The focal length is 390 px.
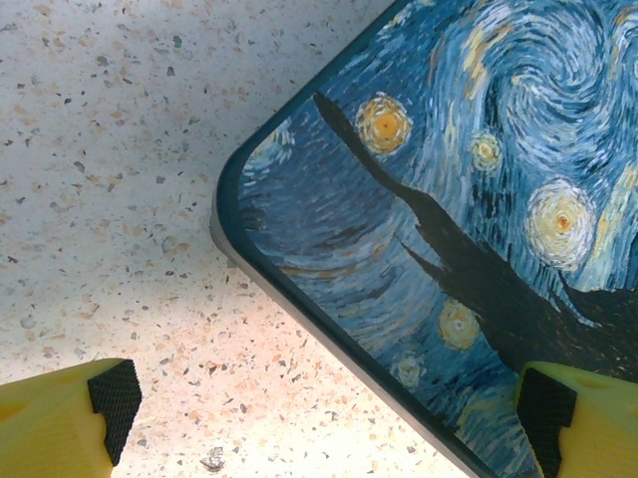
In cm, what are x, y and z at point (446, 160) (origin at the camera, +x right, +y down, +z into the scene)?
(2.8, -1.7, 8.7)

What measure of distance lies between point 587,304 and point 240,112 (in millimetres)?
129

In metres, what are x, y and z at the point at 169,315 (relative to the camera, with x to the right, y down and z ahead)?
(-0.053, 0.027, 0.137)

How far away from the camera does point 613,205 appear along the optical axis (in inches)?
4.08

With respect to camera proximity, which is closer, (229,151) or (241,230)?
(241,230)

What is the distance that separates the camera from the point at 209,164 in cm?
14.4

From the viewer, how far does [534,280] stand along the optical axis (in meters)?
0.094

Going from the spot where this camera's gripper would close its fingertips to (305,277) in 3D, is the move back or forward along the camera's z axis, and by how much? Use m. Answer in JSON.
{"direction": "back", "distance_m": 0.018}

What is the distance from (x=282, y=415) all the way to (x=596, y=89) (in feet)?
0.481

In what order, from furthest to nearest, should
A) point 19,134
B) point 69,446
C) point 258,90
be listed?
1. point 258,90
2. point 19,134
3. point 69,446

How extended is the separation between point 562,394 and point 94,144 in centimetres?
15.1

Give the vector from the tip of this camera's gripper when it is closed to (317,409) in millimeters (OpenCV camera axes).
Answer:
(-2, 33, 59)

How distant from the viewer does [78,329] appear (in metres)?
0.127

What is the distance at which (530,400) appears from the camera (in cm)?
8.7

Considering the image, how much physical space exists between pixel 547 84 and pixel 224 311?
123 millimetres

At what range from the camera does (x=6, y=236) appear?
12.2 cm

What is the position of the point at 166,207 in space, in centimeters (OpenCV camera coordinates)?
(-5.4, -1.1, 13.8)

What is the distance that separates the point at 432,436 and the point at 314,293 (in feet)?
0.140

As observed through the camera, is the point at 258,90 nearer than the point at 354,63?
No

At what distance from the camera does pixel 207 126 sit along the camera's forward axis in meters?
0.144

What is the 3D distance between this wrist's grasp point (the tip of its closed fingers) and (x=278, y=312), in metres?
0.059

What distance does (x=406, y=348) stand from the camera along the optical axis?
0.081m

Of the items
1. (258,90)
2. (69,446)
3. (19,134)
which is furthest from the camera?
(258,90)

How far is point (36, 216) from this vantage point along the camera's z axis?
0.125 meters

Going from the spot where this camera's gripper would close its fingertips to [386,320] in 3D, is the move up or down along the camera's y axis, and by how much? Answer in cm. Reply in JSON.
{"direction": "up", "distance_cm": 1.7}

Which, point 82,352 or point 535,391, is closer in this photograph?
point 535,391

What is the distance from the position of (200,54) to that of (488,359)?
140 millimetres
